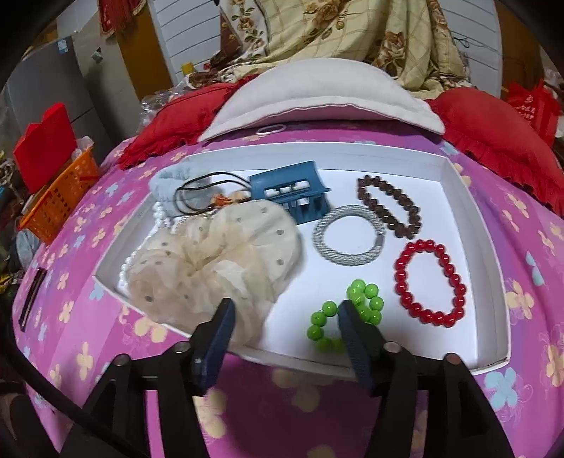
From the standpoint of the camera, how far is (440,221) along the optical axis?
164mm

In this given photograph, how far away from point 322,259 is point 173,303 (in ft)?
0.355

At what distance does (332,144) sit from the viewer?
8.73 inches

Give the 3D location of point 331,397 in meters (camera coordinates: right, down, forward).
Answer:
(0.028, 0.094, 0.094)

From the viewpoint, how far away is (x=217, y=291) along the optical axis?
118 millimetres

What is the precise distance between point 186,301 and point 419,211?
20.3 cm

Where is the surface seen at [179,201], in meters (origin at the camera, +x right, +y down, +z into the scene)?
(-0.108, -0.030, 0.212)

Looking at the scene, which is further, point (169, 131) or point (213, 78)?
point (213, 78)

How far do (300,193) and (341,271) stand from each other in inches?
2.88

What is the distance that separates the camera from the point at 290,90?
31.1cm

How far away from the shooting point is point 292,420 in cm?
8.7

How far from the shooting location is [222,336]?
0.086 m

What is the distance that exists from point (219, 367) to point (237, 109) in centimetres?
39.2

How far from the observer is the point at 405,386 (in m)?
0.047

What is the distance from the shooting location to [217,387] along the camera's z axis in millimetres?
107

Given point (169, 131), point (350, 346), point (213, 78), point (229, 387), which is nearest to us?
point (350, 346)

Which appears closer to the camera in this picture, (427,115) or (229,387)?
(229,387)

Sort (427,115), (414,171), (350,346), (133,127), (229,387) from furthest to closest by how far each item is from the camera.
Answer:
(133,127) > (427,115) > (414,171) > (229,387) > (350,346)

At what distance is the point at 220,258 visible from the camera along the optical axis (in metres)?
0.133

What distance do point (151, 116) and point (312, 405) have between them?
987 millimetres

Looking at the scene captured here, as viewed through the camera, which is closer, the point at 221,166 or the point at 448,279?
the point at 448,279

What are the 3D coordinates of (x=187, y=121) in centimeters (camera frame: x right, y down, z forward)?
(-20.9, -24.7, 41.6)

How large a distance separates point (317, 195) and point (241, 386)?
15.4 cm
